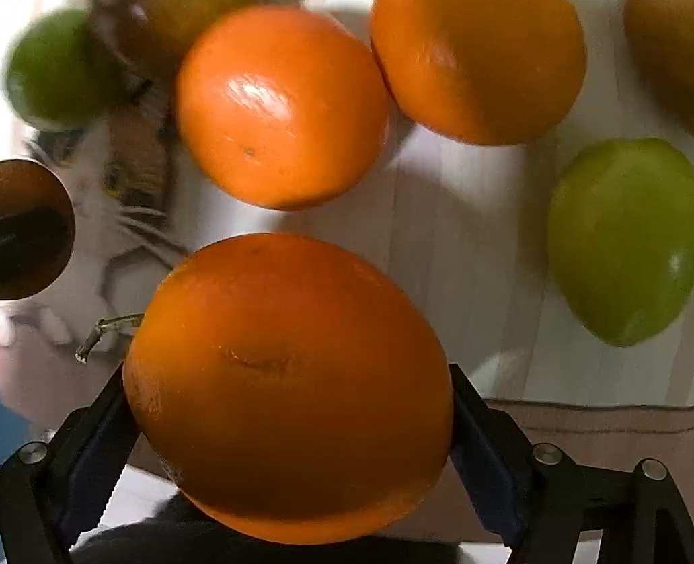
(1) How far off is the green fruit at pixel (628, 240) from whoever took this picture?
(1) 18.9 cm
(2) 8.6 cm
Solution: 2
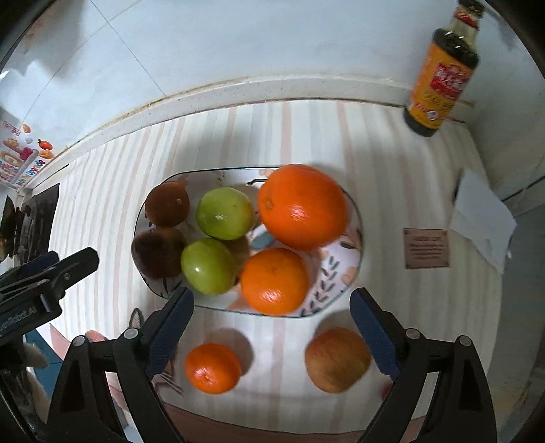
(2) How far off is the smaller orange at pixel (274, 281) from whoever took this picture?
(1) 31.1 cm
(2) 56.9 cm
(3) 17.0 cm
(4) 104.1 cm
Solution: 3
